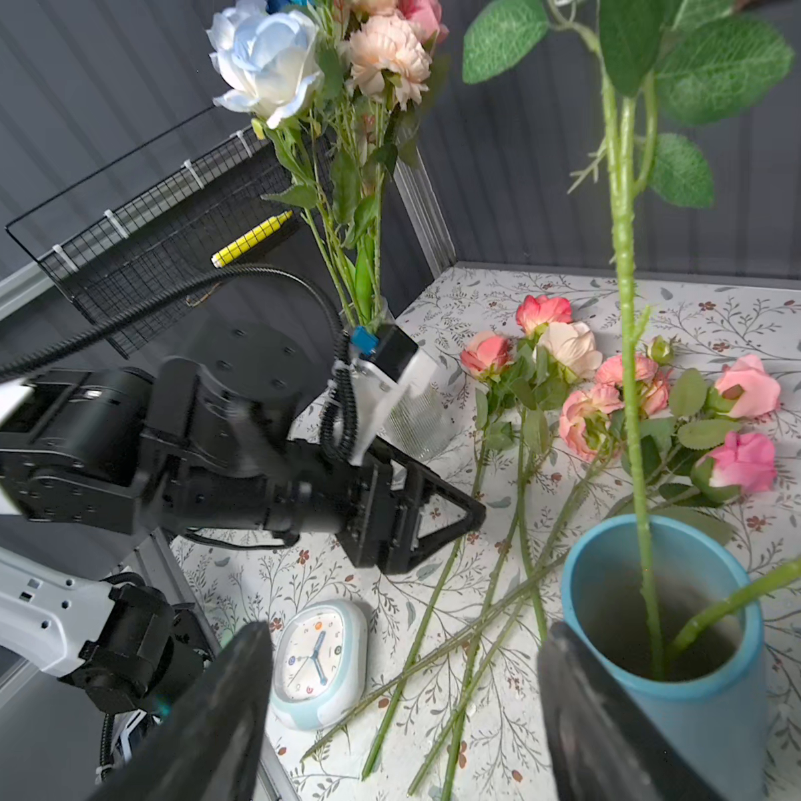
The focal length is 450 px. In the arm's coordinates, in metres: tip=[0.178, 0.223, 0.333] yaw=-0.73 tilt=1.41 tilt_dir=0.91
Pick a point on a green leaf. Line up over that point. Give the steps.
Green leaf: at (730, 62)
Spot straight below the gripper: below the image
Offset right in the image ≈ 0.137 m
Offset up in the image ≈ 0.135 m
Image right, in the arm's axes = (cos(yaw), sin(yaw)) = (cos(-0.73), sin(-0.73)) = (0.745, -0.667)
Image up, in the arm's axes = (-sin(yaw), cos(yaw)) = (0.667, 0.745)
Move = offset right * image right + offset up * image up = 0.137 * (0.745, -0.667) + 0.135 * (0.667, 0.745) = (0.192, 0.009) m
New position = tip + move = (0.178, 0.223) + (0.192, 0.009) = (0.370, 0.232) m
Distance to move = sqrt(0.192^2 + 0.009^2) = 0.192 m
Lined up already (within 0.02 m)? 0.192 >= 0.02, so no
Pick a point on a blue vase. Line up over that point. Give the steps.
Blue vase: at (707, 713)
Spot straight below the gripper: below the image
Offset right in the image ≈ 0.067 m
Offset up in the image ≈ 0.017 m
Image right, in the arm's axes = (cos(yaw), sin(yaw)) = (cos(-0.73), sin(-0.73)) = (0.745, -0.667)
Image up, in the arm's axes = (-sin(yaw), cos(yaw)) = (0.667, 0.745)
Move = offset right * image right + offset up * image up = 0.067 * (0.745, -0.667) + 0.017 * (0.667, 0.745) = (0.061, -0.032) m
New position = tip + move = (0.178, 0.223) + (0.061, -0.032) = (0.239, 0.191) m
Distance to move = sqrt(0.061^2 + (-0.032)^2) = 0.069 m
Lined up already (within 0.02 m)? 0.069 >= 0.02, so no
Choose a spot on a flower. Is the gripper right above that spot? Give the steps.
Flower: at (263, 59)
Spot straight below the gripper: below the image
Offset right in the image ≈ -0.050 m
Offset up in the image ≈ 0.315 m
Image right, in the arm's axes = (cos(yaw), sin(yaw)) = (cos(-0.73), sin(-0.73)) = (0.745, -0.667)
Image up, in the arm's axes = (-sin(yaw), cos(yaw)) = (0.667, 0.745)
Move = offset right * image right + offset up * image up = -0.050 * (0.745, -0.667) + 0.315 * (0.667, 0.745) = (0.173, 0.268) m
New position = tip + move = (0.178, 0.223) + (0.173, 0.268) = (0.351, 0.491) m
Distance to move = sqrt(0.173^2 + 0.268^2) = 0.319 m
Lined up (within 0.02 m)? 0.319 >= 0.02, so no
